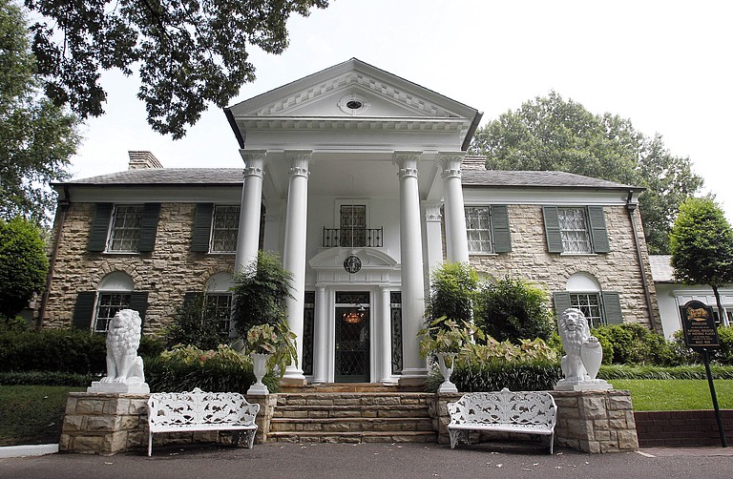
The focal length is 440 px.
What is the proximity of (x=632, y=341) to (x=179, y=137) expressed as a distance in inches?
478

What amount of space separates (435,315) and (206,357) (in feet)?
14.3

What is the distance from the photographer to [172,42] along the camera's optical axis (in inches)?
263

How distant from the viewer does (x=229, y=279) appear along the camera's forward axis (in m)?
13.0

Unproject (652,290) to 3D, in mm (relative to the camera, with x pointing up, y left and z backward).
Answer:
(-1557, -8713, -13391)

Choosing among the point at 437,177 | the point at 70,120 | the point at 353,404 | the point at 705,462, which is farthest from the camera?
the point at 70,120

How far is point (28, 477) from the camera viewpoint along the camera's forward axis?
13.6ft

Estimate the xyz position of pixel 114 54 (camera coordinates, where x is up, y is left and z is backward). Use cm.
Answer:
(268, 366, -632)

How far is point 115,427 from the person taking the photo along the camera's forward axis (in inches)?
216

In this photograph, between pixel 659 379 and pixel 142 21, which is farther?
pixel 659 379

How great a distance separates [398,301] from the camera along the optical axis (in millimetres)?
12329

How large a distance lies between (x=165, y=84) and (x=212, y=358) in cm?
471

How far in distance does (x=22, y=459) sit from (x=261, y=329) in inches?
128

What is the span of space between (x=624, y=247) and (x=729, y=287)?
4054mm

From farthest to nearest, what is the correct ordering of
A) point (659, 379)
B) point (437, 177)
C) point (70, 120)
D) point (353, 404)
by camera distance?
point (70, 120)
point (437, 177)
point (659, 379)
point (353, 404)

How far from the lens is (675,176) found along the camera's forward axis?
1012 inches

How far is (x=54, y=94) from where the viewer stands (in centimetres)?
596

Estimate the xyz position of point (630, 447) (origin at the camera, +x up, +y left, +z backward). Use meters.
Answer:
(-2.61, -3.30, -5.49)

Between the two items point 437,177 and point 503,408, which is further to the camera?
point 437,177

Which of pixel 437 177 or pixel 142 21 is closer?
pixel 142 21

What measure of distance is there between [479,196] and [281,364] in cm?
907

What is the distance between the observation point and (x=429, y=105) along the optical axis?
10999mm

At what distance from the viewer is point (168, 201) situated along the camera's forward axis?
45.1 ft
